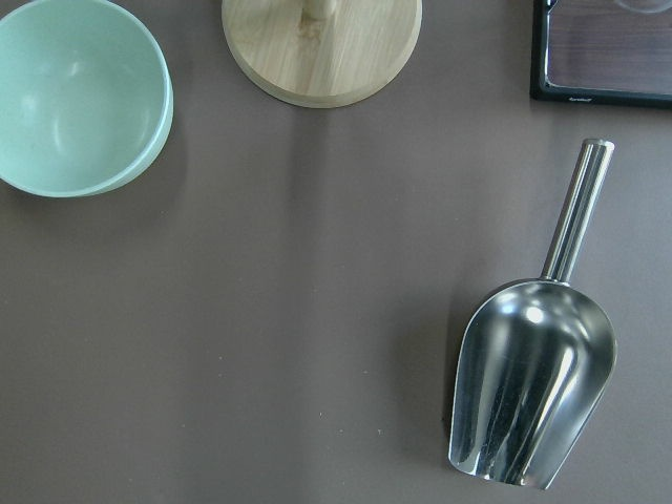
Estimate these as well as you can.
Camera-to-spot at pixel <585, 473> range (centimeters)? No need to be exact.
About 34 centimeters.

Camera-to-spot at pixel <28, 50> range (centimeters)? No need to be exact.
About 33 centimeters.

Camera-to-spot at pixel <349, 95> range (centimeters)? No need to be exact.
About 36 centimeters.

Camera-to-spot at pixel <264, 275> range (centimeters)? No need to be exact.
About 36 centimeters.

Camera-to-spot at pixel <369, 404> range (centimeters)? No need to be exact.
About 35 centimeters.

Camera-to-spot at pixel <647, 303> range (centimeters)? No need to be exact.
About 35 centimeters.

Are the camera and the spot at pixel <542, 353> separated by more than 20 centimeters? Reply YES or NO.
YES

